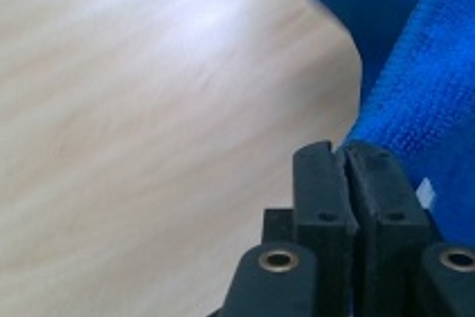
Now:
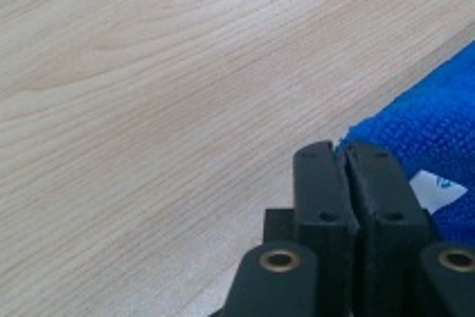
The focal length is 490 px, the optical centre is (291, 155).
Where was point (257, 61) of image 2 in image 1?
[188, 240]
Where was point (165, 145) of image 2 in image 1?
[116, 312]
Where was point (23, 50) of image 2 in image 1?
[7, 235]
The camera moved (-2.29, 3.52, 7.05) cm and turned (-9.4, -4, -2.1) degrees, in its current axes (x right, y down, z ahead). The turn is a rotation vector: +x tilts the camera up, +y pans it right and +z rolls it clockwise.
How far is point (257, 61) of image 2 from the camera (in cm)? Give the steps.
Same point in image 1: (188, 240)
Lens distortion: small
Without the rotation = (188, 240) rotated by (9.4, 4, 2.1) degrees = (223, 155)
Disparity in y = 155 - 61 = 94 px
Pixels from centre = 155 - 155 = 0 px
Depth = (focal length * move down - pixels from centre * move ahead) / disparity = (490 * 3.52 - 0 * 7.05) / 94 = (1724.8 - 0) / 94 = 1724.8 / 94 = 18.3 cm
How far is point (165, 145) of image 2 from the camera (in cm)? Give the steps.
Same point in image 1: (116, 312)
Lens distortion: small
Without the rotation = (116, 312) rotated by (9.4, 4, 2.1) degrees = (155, 219)
Disparity in y = 219 - 145 = 74 px
Pixels from centre = 219 - 155 = 64 px
Depth = (focal length * move down - pixels from centre * move ahead) / disparity = (490 * 3.52 - 64 * 7.05) / 74 = (1724.8 - 451.2) / 74 = 1273.6 / 74 = 17.2 cm
